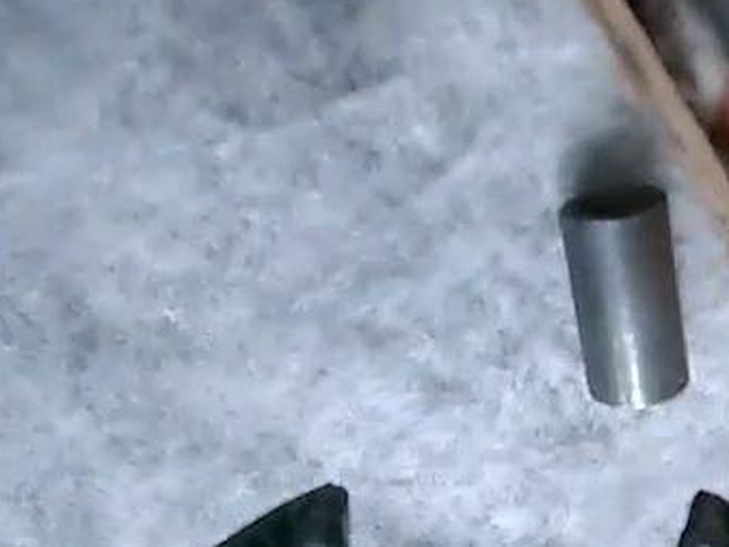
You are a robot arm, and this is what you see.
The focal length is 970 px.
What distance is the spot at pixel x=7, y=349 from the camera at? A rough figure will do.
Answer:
The distance from the camera to the spot at pixel x=7, y=349 is 180 millimeters.
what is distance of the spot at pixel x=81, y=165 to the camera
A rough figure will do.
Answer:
Relative to the camera, the spot at pixel x=81, y=165 sits at a depth of 169 millimeters.
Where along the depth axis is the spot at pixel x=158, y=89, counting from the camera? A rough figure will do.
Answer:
Measured from the camera, the spot at pixel x=158, y=89 is 164 millimeters away.
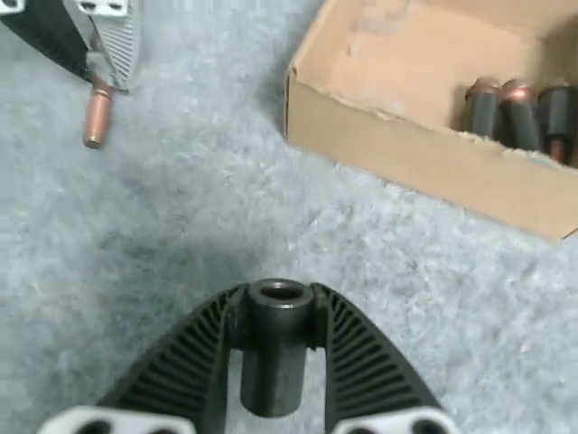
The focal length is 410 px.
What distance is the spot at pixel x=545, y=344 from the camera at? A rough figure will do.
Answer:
The distance from the camera to the spot at pixel x=545, y=344 is 181 millimeters.
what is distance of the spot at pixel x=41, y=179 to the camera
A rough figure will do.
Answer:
Relative to the camera, the spot at pixel x=41, y=179 sits at a depth of 206 millimeters.
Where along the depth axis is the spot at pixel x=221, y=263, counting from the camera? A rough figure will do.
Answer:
Measured from the camera, the spot at pixel x=221, y=263 is 190 millimeters away.
